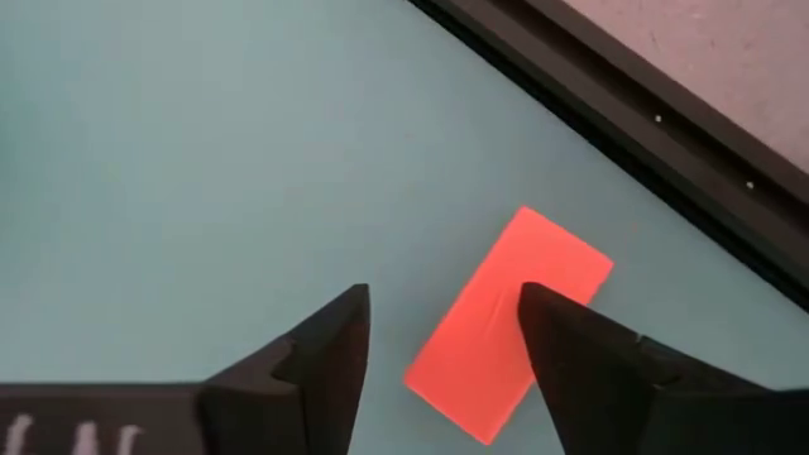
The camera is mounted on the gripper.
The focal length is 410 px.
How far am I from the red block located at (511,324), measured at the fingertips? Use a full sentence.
The gap between the jaw tips and the red block located at (511,324) is about 0.018 m.

